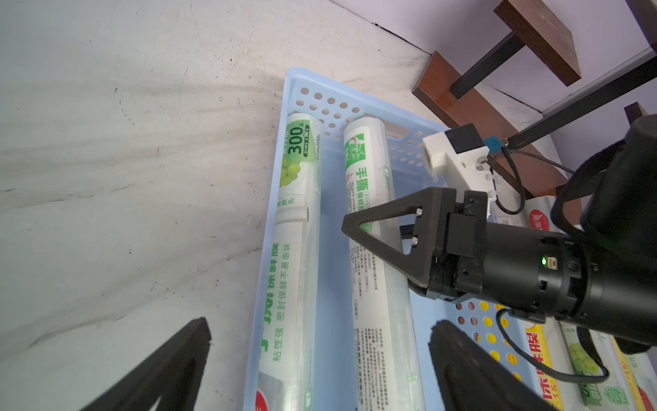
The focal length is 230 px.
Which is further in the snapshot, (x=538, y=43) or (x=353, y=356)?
(x=538, y=43)

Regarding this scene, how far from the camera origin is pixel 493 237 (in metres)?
0.16

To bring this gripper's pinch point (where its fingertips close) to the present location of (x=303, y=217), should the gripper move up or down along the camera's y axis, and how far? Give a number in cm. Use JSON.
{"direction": "up", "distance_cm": 3.8}

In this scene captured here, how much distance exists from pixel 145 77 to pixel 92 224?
0.15 m

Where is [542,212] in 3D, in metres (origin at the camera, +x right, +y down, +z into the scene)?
(0.401, 0.017, 0.420)

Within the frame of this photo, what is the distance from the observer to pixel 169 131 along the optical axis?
236 mm

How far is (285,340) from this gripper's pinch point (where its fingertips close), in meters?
0.09

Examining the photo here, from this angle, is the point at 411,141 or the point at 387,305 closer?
the point at 387,305

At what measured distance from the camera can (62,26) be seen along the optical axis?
230mm

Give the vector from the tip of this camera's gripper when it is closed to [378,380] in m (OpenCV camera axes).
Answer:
(0.038, 0.065, 0.065)

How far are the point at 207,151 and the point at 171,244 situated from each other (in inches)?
3.74

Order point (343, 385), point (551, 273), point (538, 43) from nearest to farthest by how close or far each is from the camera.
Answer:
point (551, 273) < point (343, 385) < point (538, 43)

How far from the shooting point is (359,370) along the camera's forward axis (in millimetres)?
172

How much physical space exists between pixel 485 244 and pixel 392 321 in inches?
3.30

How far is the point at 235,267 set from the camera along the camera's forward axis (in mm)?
216

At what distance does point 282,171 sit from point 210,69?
0.17m

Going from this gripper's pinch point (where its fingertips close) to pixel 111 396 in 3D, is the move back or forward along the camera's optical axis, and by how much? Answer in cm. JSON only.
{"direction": "back", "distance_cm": 3.7}

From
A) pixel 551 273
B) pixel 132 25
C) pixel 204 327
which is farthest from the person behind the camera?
pixel 132 25

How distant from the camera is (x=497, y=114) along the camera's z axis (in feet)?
1.70

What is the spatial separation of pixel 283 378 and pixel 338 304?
0.10 m

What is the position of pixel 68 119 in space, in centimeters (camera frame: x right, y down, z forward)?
(-22.8, -6.9, 20.5)

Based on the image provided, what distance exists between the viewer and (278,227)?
0.658 ft

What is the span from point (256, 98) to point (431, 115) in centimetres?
32.8

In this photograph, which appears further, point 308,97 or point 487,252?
point 308,97

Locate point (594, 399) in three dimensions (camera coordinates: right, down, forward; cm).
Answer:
(39.2, 26.7, 33.2)

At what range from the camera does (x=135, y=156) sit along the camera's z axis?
216mm

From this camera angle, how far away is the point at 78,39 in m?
0.23
